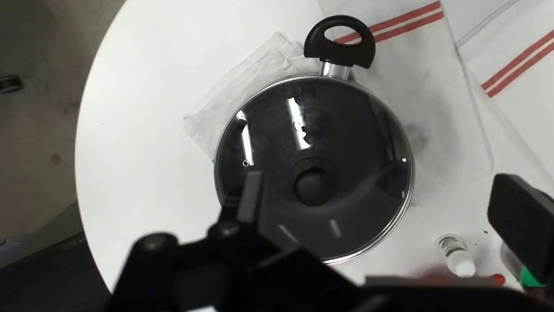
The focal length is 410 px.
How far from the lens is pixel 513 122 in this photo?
0.581 meters

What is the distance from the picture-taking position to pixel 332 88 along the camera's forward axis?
48.6 centimetres

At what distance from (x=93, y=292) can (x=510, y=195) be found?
41.82 inches

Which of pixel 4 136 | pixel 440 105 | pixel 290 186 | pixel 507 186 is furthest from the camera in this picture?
pixel 4 136

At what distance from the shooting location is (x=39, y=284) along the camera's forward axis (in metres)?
1.014

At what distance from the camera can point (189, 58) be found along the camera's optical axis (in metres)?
0.600

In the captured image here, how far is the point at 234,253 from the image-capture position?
0.107 m

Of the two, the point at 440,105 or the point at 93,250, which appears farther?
the point at 93,250

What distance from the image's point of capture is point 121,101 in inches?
24.72

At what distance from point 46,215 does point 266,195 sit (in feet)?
4.093

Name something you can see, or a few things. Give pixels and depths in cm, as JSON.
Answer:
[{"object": "lid", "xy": [344, 128], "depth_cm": 50.0}]

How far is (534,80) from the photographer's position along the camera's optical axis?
56.2 cm

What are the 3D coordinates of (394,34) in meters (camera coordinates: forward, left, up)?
(0.560, -0.165, 0.171)

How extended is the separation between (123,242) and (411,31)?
0.562 m

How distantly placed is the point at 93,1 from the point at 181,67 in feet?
2.801

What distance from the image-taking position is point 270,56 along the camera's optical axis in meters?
0.588

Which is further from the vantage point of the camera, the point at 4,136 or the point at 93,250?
the point at 4,136

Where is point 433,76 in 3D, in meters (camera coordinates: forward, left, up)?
(0.571, -0.225, 0.115)
